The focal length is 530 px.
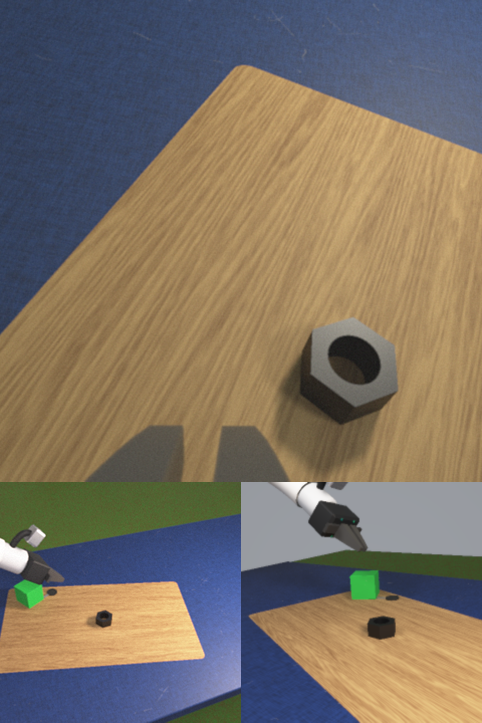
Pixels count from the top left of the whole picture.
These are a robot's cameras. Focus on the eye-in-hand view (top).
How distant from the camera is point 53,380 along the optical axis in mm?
227

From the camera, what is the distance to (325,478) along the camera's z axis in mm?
219

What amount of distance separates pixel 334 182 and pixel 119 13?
236 mm

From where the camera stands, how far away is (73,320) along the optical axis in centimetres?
24.7

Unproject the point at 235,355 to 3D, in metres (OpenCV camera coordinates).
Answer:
(-0.003, 0.053, 0.249)

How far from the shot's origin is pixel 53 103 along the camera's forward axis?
346 millimetres

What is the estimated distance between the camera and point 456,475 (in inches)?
9.02

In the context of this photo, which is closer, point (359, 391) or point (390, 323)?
point (359, 391)

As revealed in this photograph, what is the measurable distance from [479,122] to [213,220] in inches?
9.60

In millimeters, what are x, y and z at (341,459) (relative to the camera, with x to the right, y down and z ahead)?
(43, 93, 225)

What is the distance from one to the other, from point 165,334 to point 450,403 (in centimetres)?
13.8

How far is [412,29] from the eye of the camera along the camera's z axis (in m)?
0.499

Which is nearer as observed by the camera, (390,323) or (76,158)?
(390,323)

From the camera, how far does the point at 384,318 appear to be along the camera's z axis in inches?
10.89

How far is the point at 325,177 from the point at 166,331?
0.502ft

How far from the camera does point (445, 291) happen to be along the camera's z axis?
0.296m
